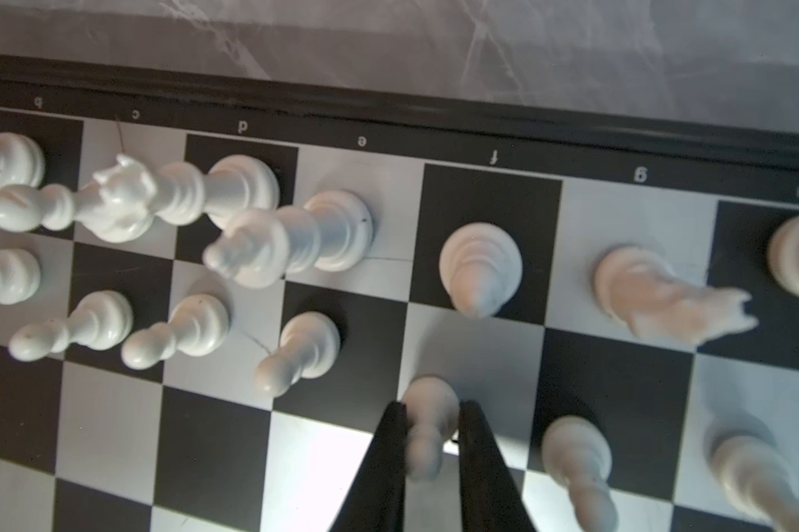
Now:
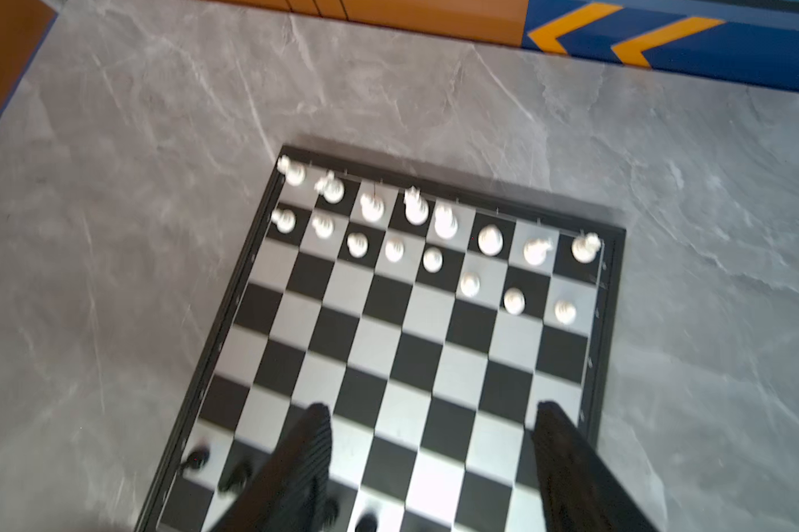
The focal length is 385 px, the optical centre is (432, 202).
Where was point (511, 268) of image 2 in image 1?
[558, 343]
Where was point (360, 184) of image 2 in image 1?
[82, 139]
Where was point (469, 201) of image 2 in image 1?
[404, 139]
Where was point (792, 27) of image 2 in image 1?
out of view
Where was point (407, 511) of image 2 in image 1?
out of view
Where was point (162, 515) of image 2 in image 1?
out of view
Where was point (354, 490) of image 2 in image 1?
out of view
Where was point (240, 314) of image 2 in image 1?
out of view
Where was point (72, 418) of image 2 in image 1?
out of view
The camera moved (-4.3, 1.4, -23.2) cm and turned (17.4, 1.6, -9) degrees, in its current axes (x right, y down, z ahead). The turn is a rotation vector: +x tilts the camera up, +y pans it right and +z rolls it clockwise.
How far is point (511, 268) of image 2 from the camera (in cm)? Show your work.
Same point in image 1: (558, 343)
Lens distortion: small
Corrected for the turn = (558, 343) rotated by (-17.4, -1.6, 9) degrees = (531, 517)
Shift in y = 517 - 268 = 249 px
Pixels from centre = 517 - 202 = 315 px
Depth = (focal length * move down - pixels from centre * move ahead) / shift = (385 * 1.4 - 315 * (-23.2)) / 249 = (539 - (-7308)) / 249 = 7847 / 249 = 31.5 cm
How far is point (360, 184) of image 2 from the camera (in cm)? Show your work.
Same point in image 1: (82, 139)
Lens distortion: small
Corrected for the turn = (82, 139) rotated by (-17.4, -1.6, 9) degrees = (76, 201)
Shift in x = 76 - 360 = -284 px
Pixels from centre = 76 - 432 = -356 px
Depth = (focal length * move right - pixels from centre * move ahead) / shift = (385 * (-4.3) - (-356) * (-23.2)) / (-284) = (-1655.5 - 8259.2) / (-284) = -9914.7 / (-284) = 34.9 cm
